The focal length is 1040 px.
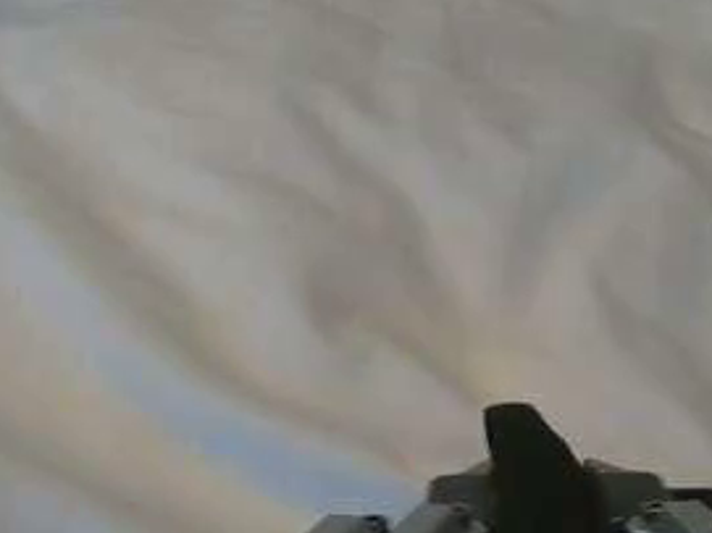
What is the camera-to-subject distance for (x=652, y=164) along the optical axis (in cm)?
37.7

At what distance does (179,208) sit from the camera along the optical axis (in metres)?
0.315

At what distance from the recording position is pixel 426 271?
1.007 ft

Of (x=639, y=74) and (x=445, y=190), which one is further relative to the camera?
(x=639, y=74)

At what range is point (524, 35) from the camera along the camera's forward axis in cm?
49.0

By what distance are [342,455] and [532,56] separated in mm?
282

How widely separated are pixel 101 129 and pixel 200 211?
60mm

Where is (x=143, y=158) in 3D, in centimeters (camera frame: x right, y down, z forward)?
(-6.6, -3.4, 33.7)

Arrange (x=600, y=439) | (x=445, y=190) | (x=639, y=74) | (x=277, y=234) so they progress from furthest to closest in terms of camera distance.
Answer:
1. (x=639, y=74)
2. (x=445, y=190)
3. (x=277, y=234)
4. (x=600, y=439)

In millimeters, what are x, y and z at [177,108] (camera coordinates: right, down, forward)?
(-60, -54, 365)

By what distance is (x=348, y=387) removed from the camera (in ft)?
0.844

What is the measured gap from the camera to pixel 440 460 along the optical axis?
9.30 inches

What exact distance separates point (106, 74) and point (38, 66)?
0.027 m

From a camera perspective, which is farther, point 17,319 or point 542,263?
point 542,263

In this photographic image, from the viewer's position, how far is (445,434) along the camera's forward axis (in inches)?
9.67

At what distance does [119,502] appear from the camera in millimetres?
221

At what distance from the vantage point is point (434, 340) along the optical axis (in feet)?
0.924

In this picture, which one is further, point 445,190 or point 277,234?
point 445,190

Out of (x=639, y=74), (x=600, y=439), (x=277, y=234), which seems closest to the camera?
(x=600, y=439)

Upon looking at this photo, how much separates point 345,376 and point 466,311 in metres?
0.049

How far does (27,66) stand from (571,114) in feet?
0.675

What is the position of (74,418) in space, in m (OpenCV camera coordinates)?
(-0.062, 0.034, 0.242)

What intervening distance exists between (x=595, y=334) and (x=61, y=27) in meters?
0.259
